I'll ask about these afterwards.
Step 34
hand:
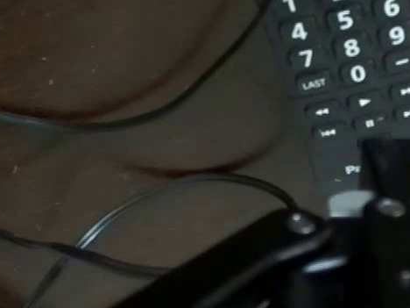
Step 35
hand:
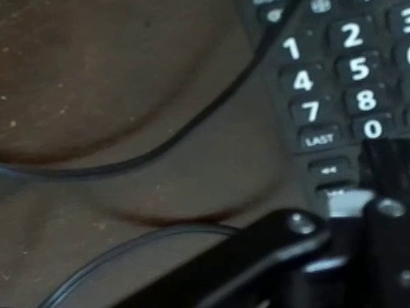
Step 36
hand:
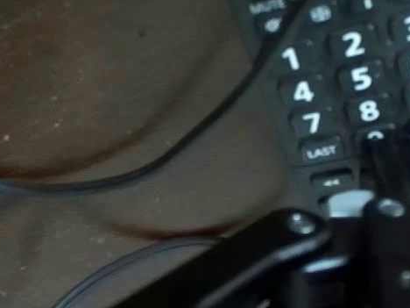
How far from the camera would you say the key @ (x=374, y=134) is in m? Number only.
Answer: 0.162
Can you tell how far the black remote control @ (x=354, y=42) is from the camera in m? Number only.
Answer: 0.143
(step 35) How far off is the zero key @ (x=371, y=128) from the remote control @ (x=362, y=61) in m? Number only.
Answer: 0.023
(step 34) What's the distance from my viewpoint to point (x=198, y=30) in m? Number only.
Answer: 0.224
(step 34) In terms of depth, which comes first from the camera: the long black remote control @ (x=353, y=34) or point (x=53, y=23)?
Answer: long black remote control @ (x=353, y=34)
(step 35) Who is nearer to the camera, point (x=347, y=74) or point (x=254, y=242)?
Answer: point (x=254, y=242)
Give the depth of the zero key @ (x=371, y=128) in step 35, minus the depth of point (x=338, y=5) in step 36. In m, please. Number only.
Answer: 0.031
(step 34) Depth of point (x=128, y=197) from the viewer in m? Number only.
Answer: 0.286
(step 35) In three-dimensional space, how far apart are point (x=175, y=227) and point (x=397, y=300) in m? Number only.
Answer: 0.155
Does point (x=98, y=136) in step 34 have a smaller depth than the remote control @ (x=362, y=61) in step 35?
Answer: no
